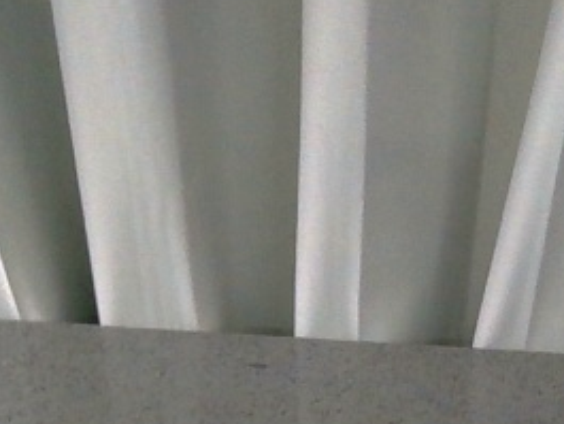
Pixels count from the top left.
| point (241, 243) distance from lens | 638 millimeters |
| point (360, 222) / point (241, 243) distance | 107 millimeters |
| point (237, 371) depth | 597 millimeters |
